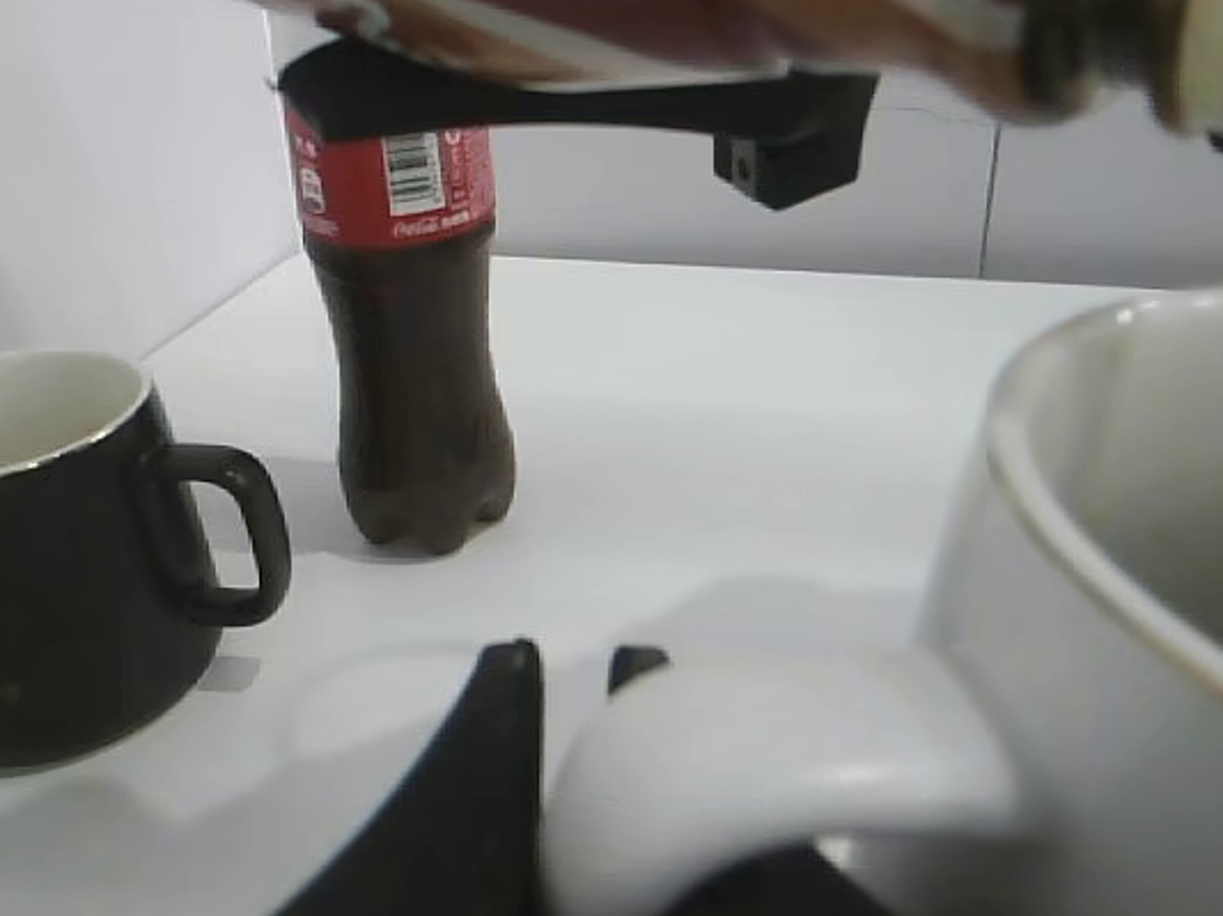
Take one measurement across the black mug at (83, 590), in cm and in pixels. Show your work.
Real span ≈ 11.7 cm
Opposite edges: (13, 354), (126, 735)
Apparent span = √((126 − 13)² + (735 − 354)²) = 397 px
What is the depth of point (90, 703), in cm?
30.1
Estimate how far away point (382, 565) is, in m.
0.38
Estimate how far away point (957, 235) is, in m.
0.61
